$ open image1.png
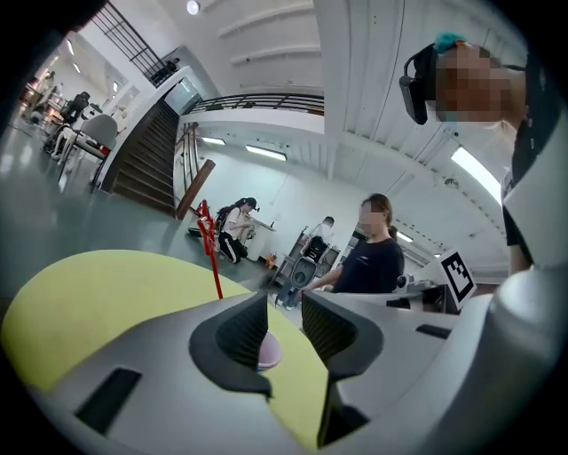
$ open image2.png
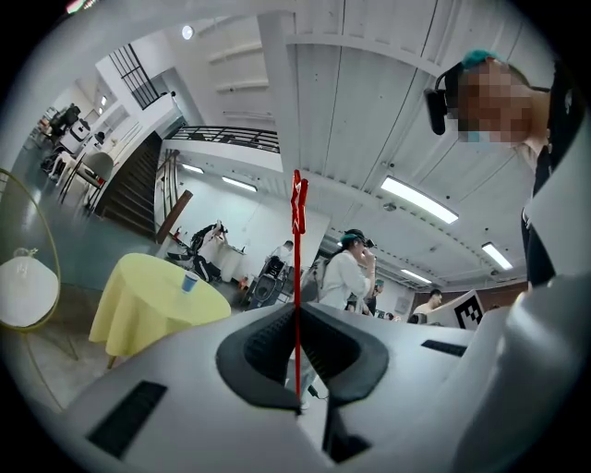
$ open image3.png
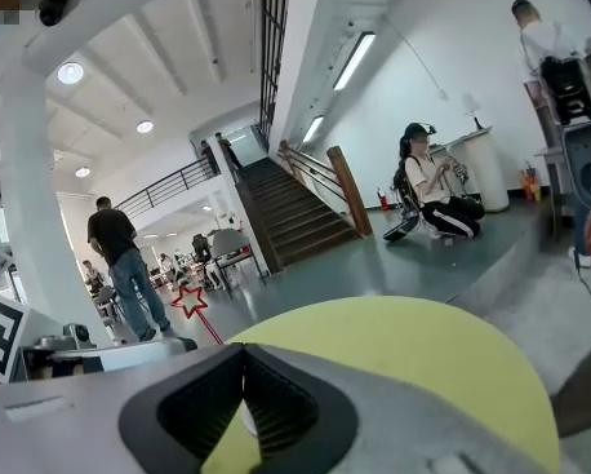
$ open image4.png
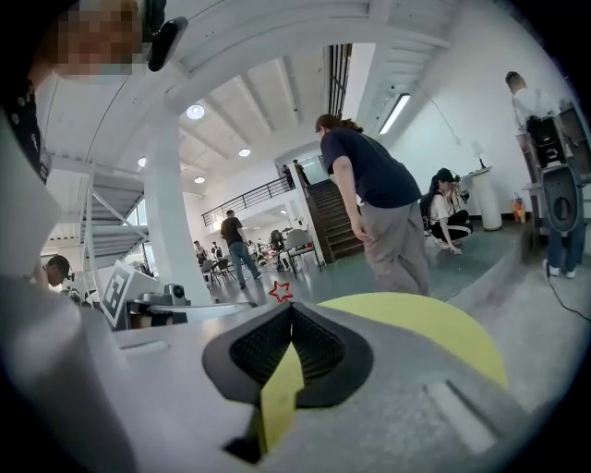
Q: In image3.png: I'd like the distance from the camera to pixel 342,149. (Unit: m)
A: 4.41 meters
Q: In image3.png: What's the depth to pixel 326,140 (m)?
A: 4.80 meters
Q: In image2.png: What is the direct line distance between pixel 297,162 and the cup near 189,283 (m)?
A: 2.24 meters
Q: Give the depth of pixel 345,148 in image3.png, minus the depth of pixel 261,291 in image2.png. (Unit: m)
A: 1.95 meters
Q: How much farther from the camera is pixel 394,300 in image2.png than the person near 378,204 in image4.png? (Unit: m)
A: 3.67 meters
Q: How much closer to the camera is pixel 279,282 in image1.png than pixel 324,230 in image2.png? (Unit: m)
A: 0.87 meters
